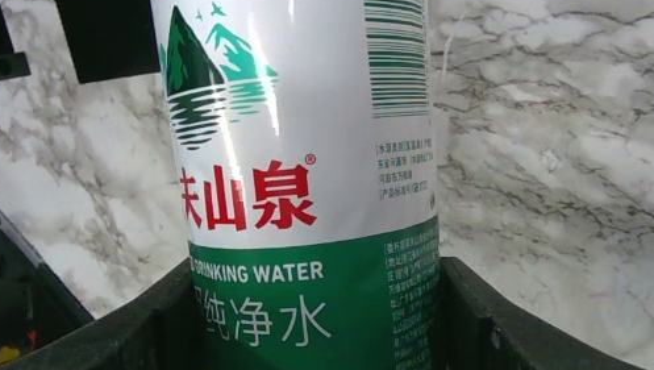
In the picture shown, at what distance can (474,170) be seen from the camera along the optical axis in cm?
29.1

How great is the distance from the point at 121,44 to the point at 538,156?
0.190m

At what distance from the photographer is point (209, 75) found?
0.105 metres

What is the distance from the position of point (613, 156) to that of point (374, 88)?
189 millimetres

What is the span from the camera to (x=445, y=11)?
306 millimetres

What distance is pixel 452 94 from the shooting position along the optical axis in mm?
301

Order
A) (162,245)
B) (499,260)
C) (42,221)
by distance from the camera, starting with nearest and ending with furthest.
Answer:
(499,260) < (162,245) < (42,221)

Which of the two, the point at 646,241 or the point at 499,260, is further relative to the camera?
the point at 499,260

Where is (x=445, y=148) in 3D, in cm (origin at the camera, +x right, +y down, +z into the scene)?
(6.3, -2.0, 30.1)

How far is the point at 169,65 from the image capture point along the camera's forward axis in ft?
0.367

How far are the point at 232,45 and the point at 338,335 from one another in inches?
2.20

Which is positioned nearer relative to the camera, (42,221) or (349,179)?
(349,179)

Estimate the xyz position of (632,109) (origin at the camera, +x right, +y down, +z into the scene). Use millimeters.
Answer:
(136, -33, 248)

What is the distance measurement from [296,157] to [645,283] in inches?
8.08

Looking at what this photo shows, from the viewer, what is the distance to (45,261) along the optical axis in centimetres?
53.3

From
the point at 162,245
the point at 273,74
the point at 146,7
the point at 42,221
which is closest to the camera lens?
the point at 273,74

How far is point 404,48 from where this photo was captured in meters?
0.110

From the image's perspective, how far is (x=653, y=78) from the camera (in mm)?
244

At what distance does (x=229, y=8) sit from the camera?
0.102 meters

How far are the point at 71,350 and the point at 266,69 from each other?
2.17 inches

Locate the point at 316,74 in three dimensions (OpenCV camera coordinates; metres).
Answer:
(-0.002, -0.020, 0.102)

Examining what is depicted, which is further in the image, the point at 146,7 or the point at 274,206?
the point at 146,7

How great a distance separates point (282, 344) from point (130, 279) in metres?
0.381
